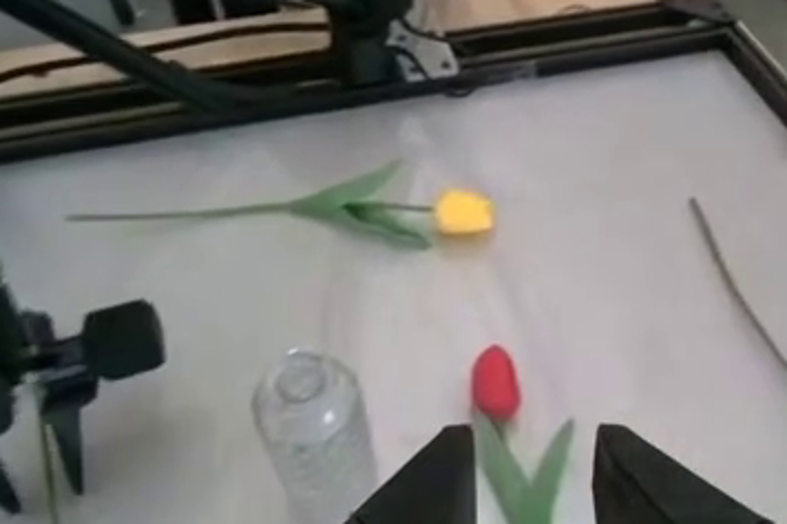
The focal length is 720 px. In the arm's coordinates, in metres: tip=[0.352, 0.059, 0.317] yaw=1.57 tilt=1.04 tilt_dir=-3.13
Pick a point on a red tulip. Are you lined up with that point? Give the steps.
Red tulip: at (496, 385)
Going straight down, the gripper lands: below the image
Error right in the image ≈ 0.001 m
Error up in the image ≈ 0.210 m
Image right, in the arm's axes = (cos(yaw), sin(yaw)) = (cos(1.57), sin(1.57)) = (0.001, 1.000)
Image up, in the arm's axes = (-sin(yaw), cos(yaw)) = (-1.000, 0.001)
Move = error right * image right + error up * image up = 0.001 * (0.001, 1.000) + 0.210 * (-1.000, 0.001) = (-0.210, 0.001) m
Target = tip + move = (0.352, 0.059) + (-0.210, 0.001) = (0.142, 0.060) m
Distance to move = sqrt((-0.210)^2 + 0.001^2) = 0.210 m
Lined up (within 0.02 m)? 0.210 >= 0.02, so no
